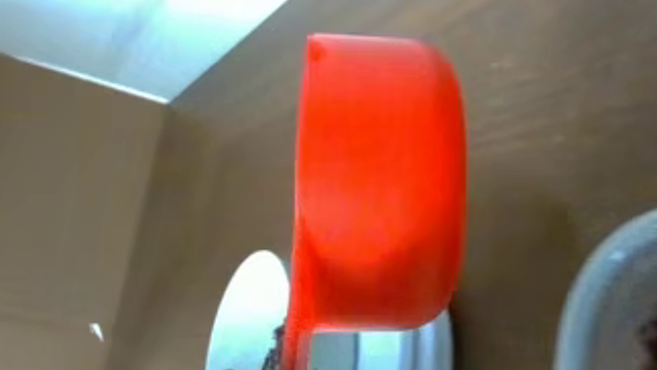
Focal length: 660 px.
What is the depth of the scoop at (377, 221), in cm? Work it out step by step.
Physical span: about 5.1 cm
Opposite edges: (370, 329), (390, 39)
Span in pixels = sqrt((390 - 370)^2 + (329 - 39)^2) = 291 px
Depth = focal length * physical span / span in pixels = 660 * 5.1 / 291 = 11.6 cm
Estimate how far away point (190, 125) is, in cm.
101.5
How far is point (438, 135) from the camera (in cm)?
10.7
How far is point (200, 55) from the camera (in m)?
0.958
